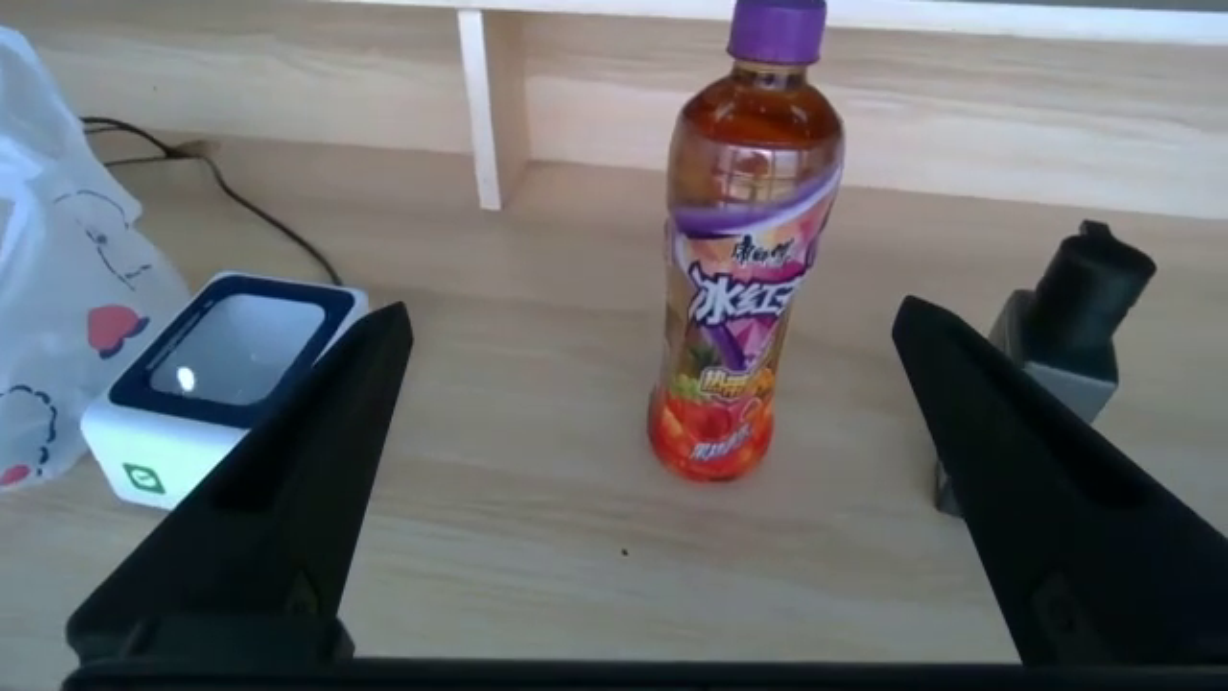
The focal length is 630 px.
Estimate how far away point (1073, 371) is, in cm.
23.7
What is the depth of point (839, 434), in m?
0.347
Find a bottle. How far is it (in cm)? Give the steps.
Pixel: (745, 250)
Edge pixels: (666, 233), (819, 245)
Apparent size = √((819 − 666)² + (245 − 233)²) = 153 px
Actual size ≈ 5.5 cm
Depth = focal length × actual size / apparent size = 630 × 5.5 / 153 = 22.6 cm
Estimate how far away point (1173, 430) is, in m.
0.356
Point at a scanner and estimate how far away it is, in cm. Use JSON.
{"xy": [219, 384], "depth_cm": 28.6}
